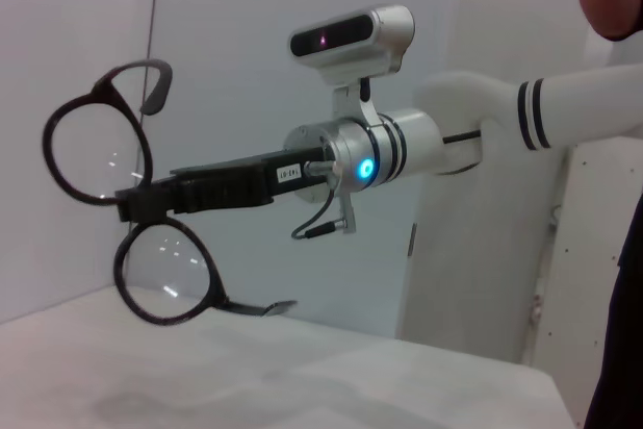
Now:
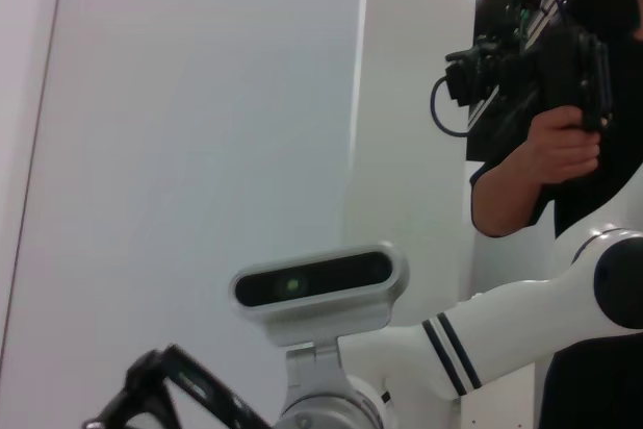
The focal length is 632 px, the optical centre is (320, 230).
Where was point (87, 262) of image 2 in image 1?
[207, 64]
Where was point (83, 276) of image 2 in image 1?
[204, 77]
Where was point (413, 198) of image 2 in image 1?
[533, 18]
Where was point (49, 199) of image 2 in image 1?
[172, 2]
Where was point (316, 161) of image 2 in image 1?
out of view
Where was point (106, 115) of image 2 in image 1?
out of view
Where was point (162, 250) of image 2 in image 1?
[272, 55]
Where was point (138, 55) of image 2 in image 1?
out of view
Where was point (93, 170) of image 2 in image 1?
out of view
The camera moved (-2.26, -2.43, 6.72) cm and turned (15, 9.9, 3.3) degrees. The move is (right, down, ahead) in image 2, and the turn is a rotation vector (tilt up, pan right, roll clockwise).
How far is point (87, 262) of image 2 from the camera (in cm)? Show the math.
In image 1: (207, 64)
Lens distortion: small
Without the rotation = (207, 64) rotated by (-15, -9.9, -3.3) degrees = (90, 240)
Parallax in y = 240 - 262 = -22 px
Pixels from centre = 240 - 230 = 10 px
Depth = (focal length · move down - pixels from centre · move ahead) / parallax = (632 · (-2.43) - 10 · 6.72) / (-22) = (-1535.76 - 67.2) / (-22) = -1602.96 / (-22) = 72.9 cm
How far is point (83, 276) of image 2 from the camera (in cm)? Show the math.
In image 1: (204, 77)
Lens distortion: small
Without the rotation = (204, 77) rotated by (-15, -9.9, -3.3) degrees = (86, 253)
Parallax in y = 253 - 276 = -23 px
Pixels from centre = 253 - 230 = 23 px
Depth = (focal length · move down - pixels from centre · move ahead) / parallax = (632 · (-2.43) - 23 · 6.72) / (-23) = (-1535.76 - 154.56) / (-23) = -1690.32 / (-23) = 73.5 cm
